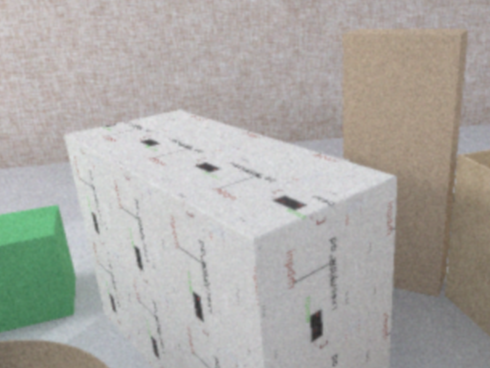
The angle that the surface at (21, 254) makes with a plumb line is 0°.
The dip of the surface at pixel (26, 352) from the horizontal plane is 79°.
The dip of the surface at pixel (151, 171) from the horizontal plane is 1°.
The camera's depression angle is 22°.
